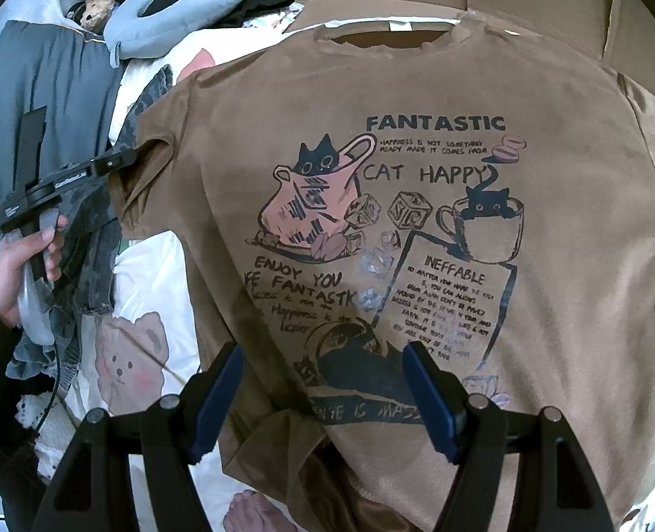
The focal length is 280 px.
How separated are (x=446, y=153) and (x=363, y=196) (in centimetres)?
7.4

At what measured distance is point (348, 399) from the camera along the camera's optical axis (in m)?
0.144

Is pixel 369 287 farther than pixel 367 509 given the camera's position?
Yes

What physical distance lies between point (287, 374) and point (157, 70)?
0.502 meters

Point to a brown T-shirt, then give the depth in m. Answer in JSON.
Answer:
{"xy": [412, 218], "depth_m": 0.193}

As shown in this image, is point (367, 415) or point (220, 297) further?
point (220, 297)

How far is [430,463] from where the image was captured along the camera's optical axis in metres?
0.122

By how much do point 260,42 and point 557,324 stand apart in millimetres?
449

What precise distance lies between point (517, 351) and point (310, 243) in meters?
0.171

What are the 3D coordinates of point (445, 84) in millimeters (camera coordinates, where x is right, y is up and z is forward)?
(105, 161, 193)

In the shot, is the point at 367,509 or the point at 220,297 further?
the point at 220,297

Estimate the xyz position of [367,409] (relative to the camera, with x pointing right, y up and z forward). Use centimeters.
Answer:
(2.3, -8.0, 14.1)

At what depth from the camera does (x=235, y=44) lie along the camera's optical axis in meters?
0.283

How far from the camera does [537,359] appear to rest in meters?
0.141

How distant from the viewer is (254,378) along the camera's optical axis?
0.643 feet

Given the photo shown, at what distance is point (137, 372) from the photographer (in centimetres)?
28.9

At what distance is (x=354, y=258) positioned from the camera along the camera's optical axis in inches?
7.87

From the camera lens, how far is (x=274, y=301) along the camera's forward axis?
0.584 ft
